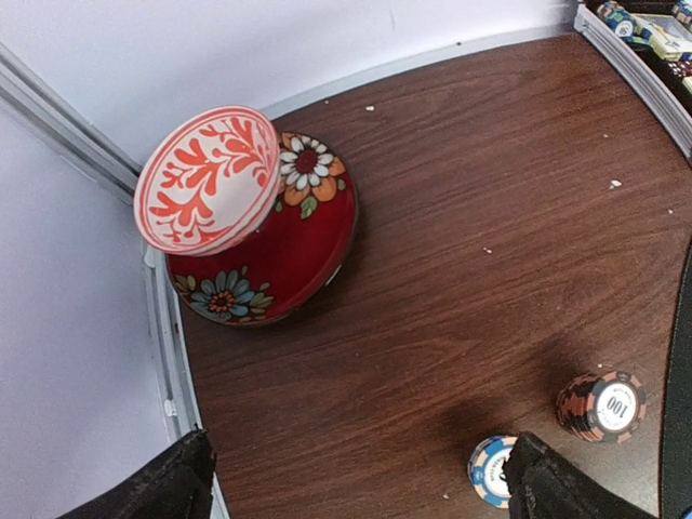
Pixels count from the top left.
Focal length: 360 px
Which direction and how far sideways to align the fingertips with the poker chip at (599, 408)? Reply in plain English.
Measured left/right from the fingertips, the poker chip at (599, 408) sits 129 mm to the right.
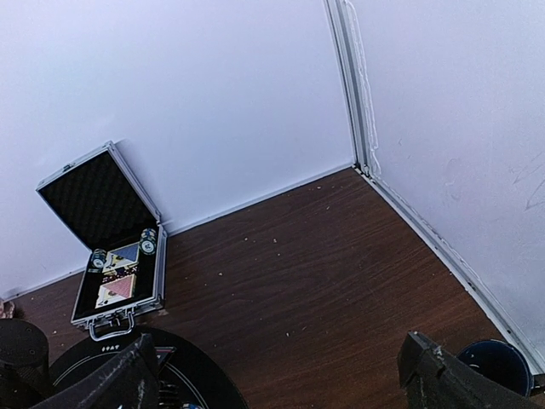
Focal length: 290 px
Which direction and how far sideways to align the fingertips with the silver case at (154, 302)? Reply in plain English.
Measured left/right from the fingertips, the silver case sits 209 mm to the left.
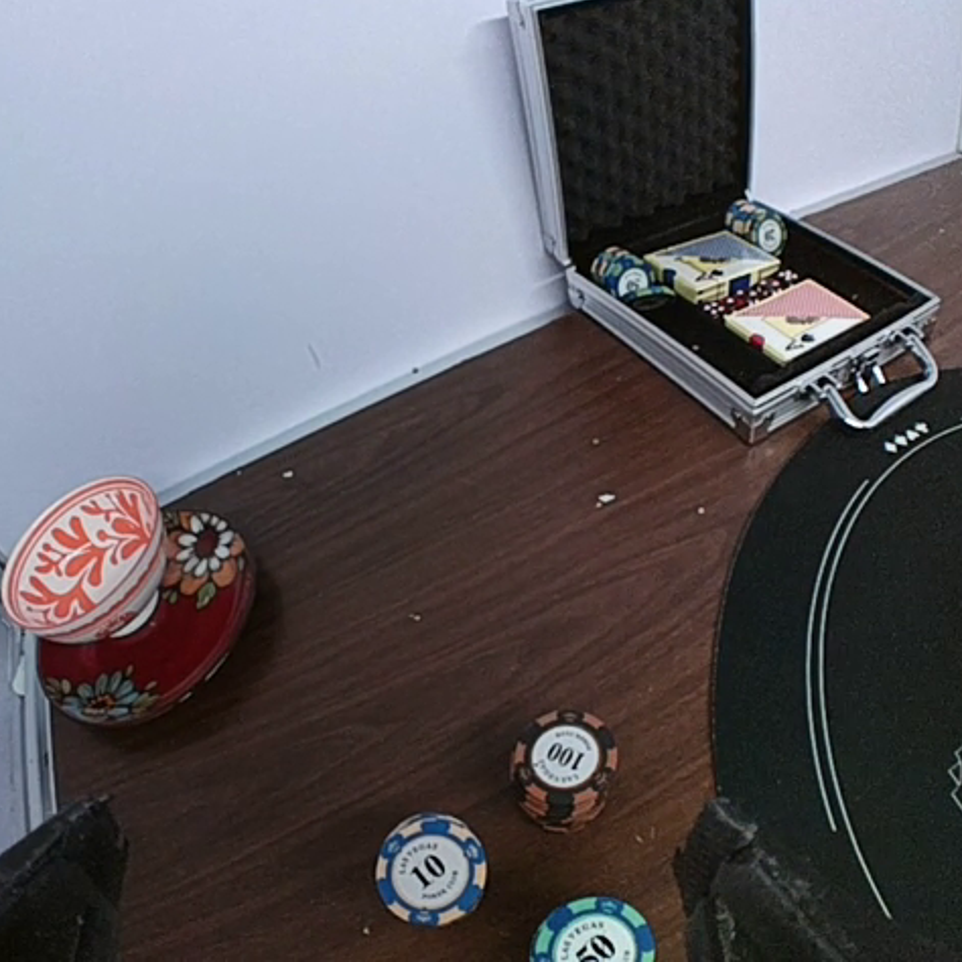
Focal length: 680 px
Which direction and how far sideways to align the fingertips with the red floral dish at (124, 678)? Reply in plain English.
Measured left/right from the fingertips, the red floral dish at (124, 678) sits 163 mm to the left.
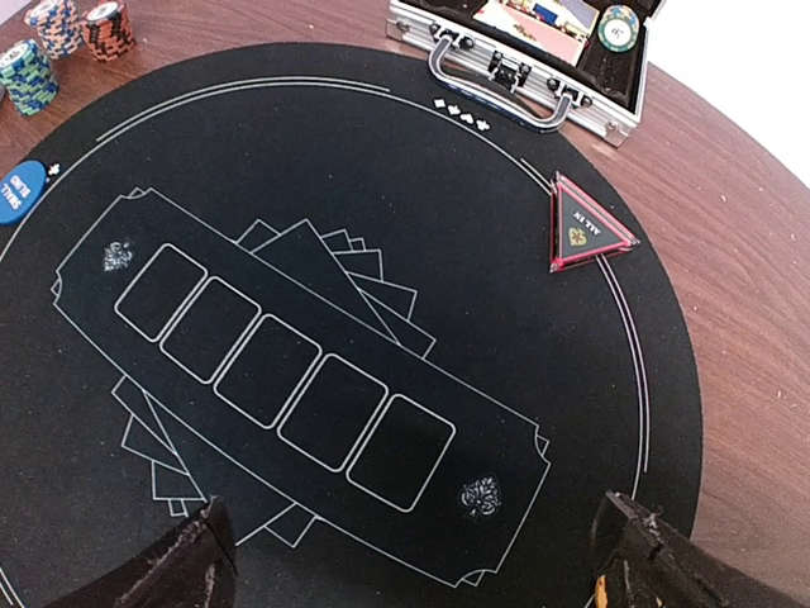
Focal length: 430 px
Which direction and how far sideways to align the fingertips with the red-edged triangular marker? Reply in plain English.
Measured left/right from the fingertips, the red-edged triangular marker sits 103 mm to the right.
